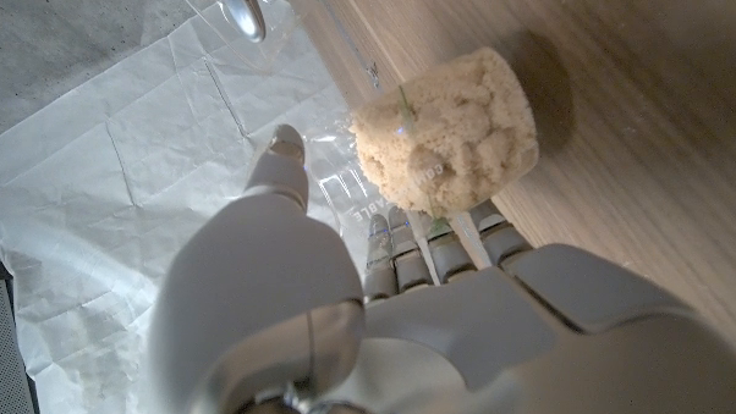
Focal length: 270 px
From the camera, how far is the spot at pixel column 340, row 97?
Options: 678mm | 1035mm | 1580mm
678mm
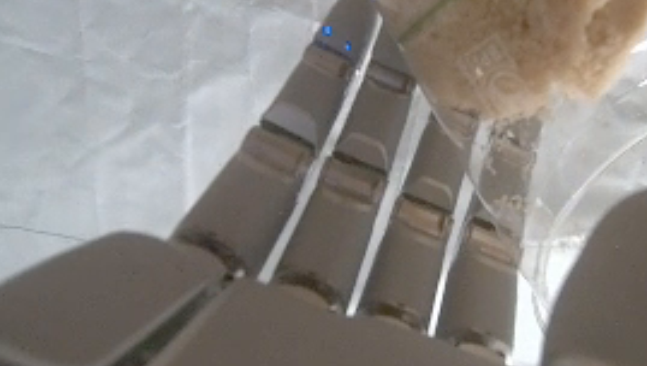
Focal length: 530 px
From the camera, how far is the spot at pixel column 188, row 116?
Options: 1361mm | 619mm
619mm
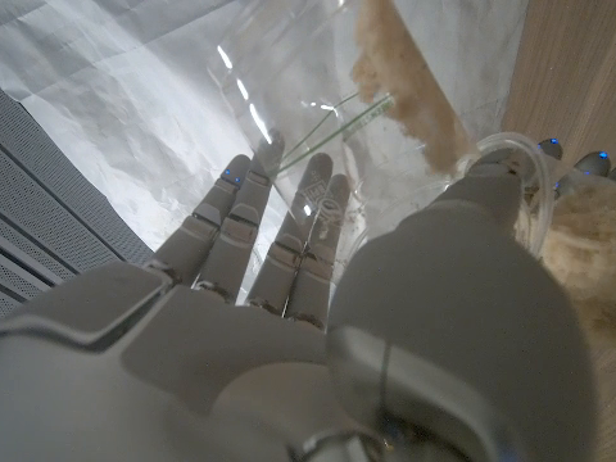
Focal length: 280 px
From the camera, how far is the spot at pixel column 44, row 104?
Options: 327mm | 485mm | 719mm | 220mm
485mm
